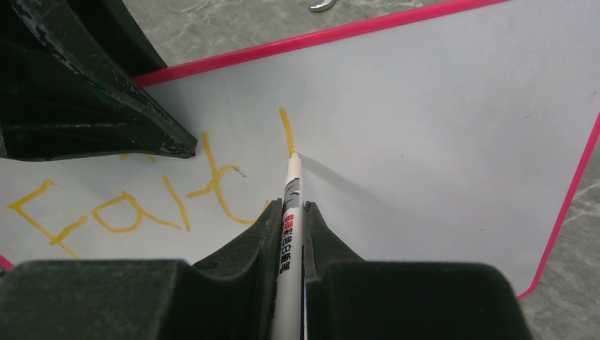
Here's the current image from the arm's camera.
Prompt: please estimate depth for the white marker at [289, 241]
Options: 3 centimeters | 5 centimeters | 12 centimeters | 25 centimeters
Response: 12 centimeters

Prompt: please estimate depth for the short yellow upright stroke at [287, 129]
Options: 33 centimeters | 18 centimeters | 10 centimeters
Response: 18 centimeters

Prompt: please estimate depth for the point at [104, 59]
Options: 28 centimeters | 12 centimeters | 18 centimeters
Response: 12 centimeters

